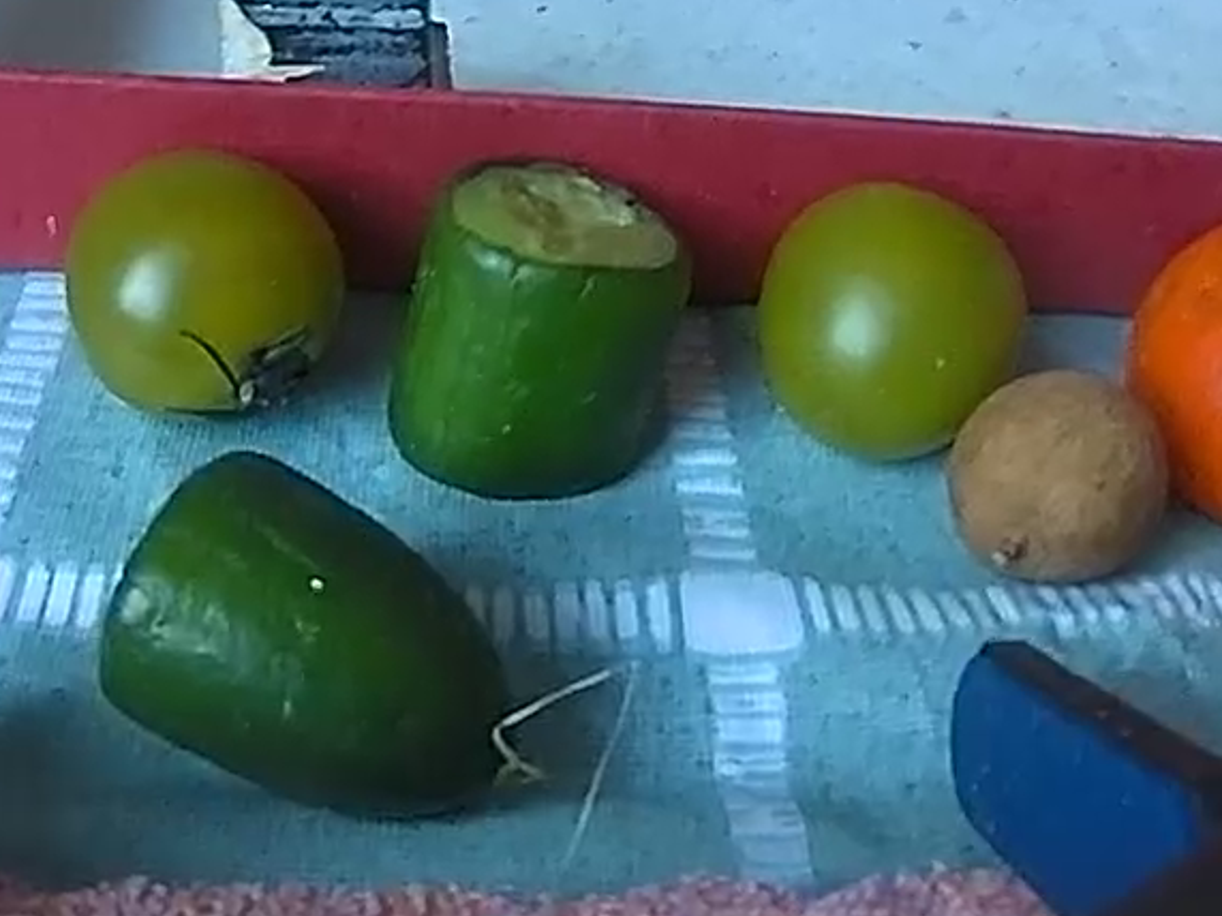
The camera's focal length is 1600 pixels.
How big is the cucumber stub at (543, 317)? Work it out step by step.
True size ≈ 4.2 cm
Endpoints: (507, 498), (573, 168)
Apparent size = √((573 − 507)² + (498 − 168)²) = 337 px
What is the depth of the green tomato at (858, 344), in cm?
20.1
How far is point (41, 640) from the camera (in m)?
0.167
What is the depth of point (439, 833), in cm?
14.9
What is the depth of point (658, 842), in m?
0.148
